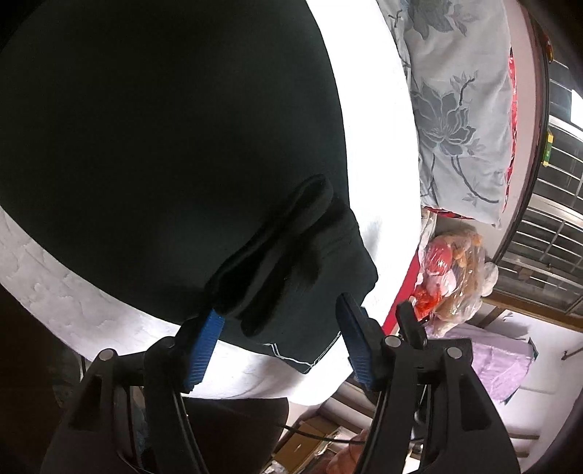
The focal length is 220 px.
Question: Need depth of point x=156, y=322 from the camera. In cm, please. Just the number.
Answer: 10.8

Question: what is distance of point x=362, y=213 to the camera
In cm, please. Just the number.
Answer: 23.5

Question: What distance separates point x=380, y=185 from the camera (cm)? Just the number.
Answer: 25.5

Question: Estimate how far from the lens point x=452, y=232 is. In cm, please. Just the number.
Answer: 91.5

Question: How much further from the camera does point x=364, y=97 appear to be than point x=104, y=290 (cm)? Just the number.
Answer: 10.0

